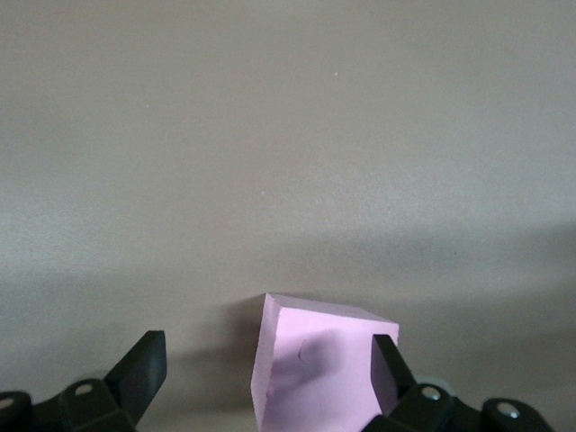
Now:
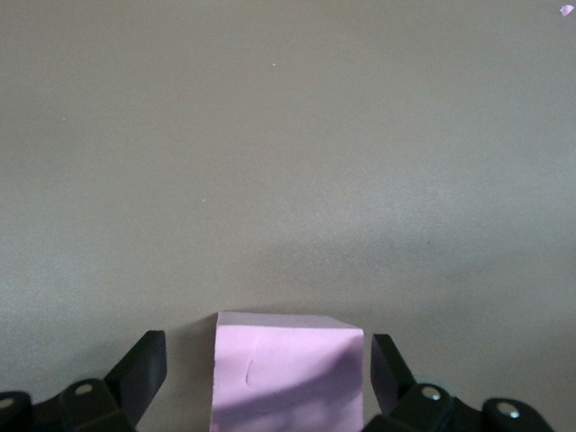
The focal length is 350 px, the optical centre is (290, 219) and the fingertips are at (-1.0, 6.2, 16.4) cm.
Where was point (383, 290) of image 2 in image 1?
[410, 291]
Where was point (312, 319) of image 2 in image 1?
[350, 310]
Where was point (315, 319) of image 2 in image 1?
[351, 309]
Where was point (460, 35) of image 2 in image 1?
[509, 61]
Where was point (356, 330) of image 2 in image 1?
[392, 324]
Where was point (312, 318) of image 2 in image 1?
[348, 308]
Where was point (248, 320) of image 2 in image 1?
[298, 304]
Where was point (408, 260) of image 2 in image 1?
[435, 266]
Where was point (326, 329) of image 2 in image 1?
[368, 321]
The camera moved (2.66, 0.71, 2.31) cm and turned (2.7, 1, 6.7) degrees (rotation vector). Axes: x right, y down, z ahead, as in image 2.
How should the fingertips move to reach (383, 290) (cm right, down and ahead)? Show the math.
In image 1: (410, 291)
Lens distortion: small
Corrected for the turn = (410, 291) rotated by (-2.7, -1, -6.7) degrees = (413, 294)
Parallax in x = 413 - 383 = 30 px
Pixels from centre = 413 - 290 = 123 px
Depth = (focal length × move right - pixels from centre × move ahead) / parallax = (350 × 2.66 - 123 × 2.31) / 30 = (931 - 284.13) / 30 = 646.87 / 30 = 21.6 cm
Right of the camera = (x - centre x) × depth / focal length = (383 - 290) × 21.6 / 350 = 5.7 cm
Down from the camera = (y - centre y) × depth / focal length = (290 - 219) × 21.6 / 350 = 4.4 cm
From the fingertips = (right, down, depth) - fingertips = (5.7, 4.4, 21.6) - (-1.0, 6.2, 16.4) = (6.7, -1.8, 5.2) cm
Would closing now pinch that exact spot? no
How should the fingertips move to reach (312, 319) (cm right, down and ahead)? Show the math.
In image 1: (350, 310)
Lens distortion: small
Corrected for the turn = (350, 310) rotated by (-2.7, -1, -6.7) degrees = (356, 320)
Parallax in x = 356 - 312 = 44 px
Pixels from centre = 356 - 290 = 66 px
Depth = (focal length × move right - pixels from centre × move ahead) / parallax = (350 × 2.66 - 66 × 2.31) / 44 = (931 - 152.46) / 44 = 778.54 / 44 = 17.7 cm
Right of the camera = (x - centre x) × depth / focal length = (312 - 290) × 17.7 / 350 = 1.1 cm
Down from the camera = (y - centre y) × depth / focal length = (319 - 219) × 17.7 / 350 = 5.1 cm
From the fingertips = (right, down, depth) - fingertips = (1.1, 5.1, 17.7) - (-1.0, 6.2, 16.4) = (2.1, -1.1, 1.3) cm
Would closing now pinch that exact spot? maybe
